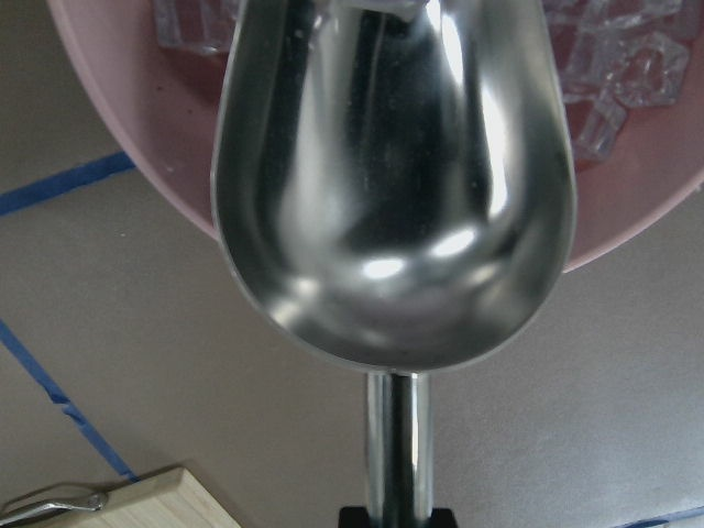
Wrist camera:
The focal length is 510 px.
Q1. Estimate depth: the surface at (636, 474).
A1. That's 37.0 centimetres.

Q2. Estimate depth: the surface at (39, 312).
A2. That's 28.7 centimetres.

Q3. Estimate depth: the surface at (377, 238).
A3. That's 11.9 centimetres.

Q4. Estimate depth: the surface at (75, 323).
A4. That's 29.1 centimetres.

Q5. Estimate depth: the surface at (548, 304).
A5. That's 29.4 centimetres.

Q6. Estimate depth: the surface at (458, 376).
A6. That's 32.0 centimetres.

